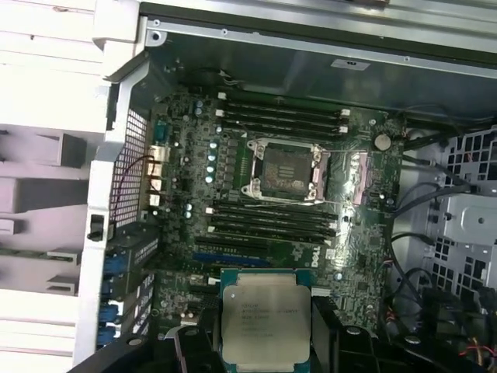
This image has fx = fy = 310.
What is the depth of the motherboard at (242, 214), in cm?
38.4
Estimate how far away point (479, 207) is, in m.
0.304
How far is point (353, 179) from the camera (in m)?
0.383
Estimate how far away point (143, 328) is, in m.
0.347
